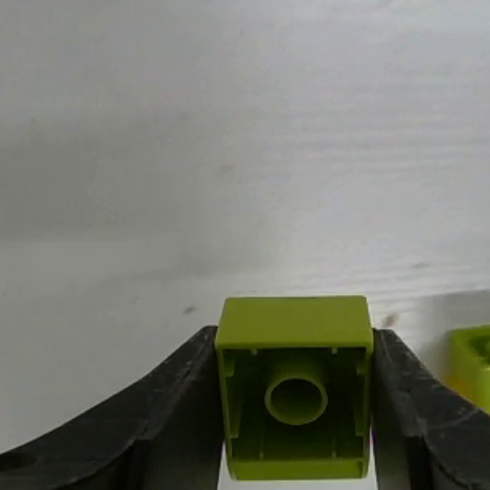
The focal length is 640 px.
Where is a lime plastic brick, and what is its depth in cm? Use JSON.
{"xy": [296, 352], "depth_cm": 13.4}
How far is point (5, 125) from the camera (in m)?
0.186
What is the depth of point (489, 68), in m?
0.207
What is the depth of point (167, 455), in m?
0.090
